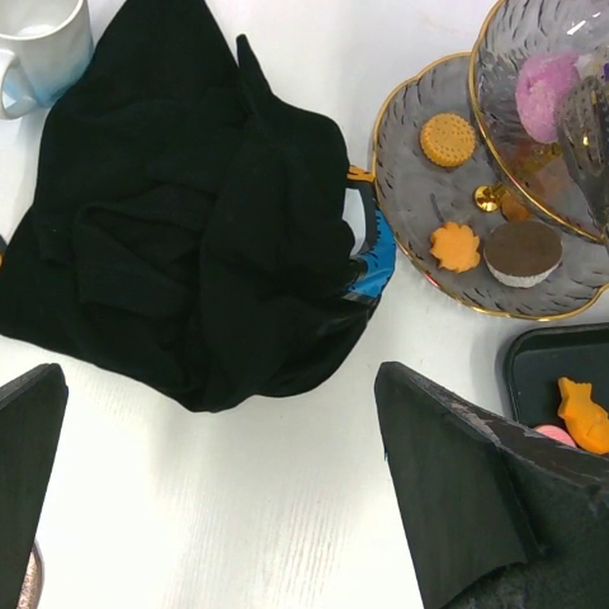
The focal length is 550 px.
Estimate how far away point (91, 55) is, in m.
0.433
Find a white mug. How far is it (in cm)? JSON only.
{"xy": [37, 56], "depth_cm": 38.6}
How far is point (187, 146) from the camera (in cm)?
41.9
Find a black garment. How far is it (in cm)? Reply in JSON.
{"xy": [175, 278], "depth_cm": 38.1}
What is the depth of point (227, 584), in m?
0.381
